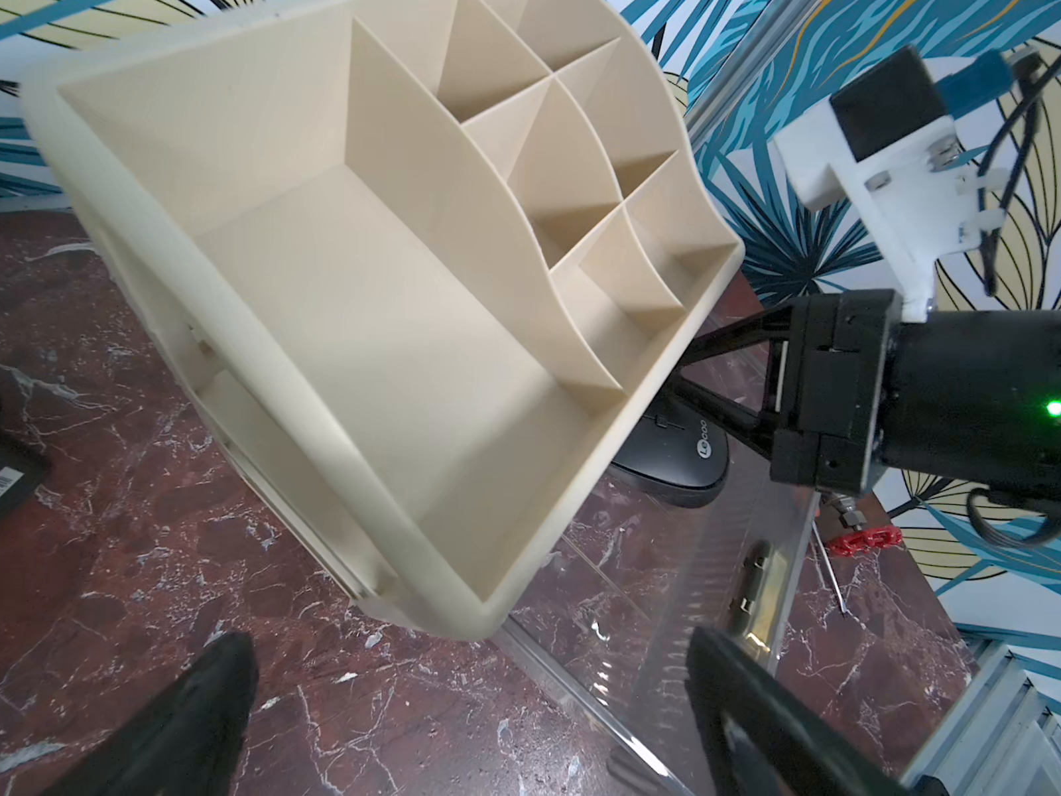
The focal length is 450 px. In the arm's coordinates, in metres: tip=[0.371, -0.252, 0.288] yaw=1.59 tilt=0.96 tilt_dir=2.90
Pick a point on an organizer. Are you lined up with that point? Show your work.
Organizer: pixel (394, 208)
Going straight down, the gripper lands at: (444, 644)
Error right in the image: about -0.020 m
Error up in the image: about 0.141 m
Image right, in the arm's axes = (cos(yaw), sin(yaw)) = (cos(1.59), sin(1.59)) = (-0.019, 1.000)
Image up, in the arm's axes = (-sin(yaw), cos(yaw)) = (-1.000, -0.019)
Move = error right * image right + error up * image up = -0.020 * (-0.019, 1.000) + 0.141 * (-1.000, -0.019) = (-0.141, -0.023) m
Target = tip + move = (0.371, -0.252) + (-0.141, -0.023) = (0.230, -0.275) m
Length of the move = sqrt((-0.141)^2 + (-0.023)^2) = 0.143 m
Lined up (within 0.02 m)? 0.143 >= 0.02, so no
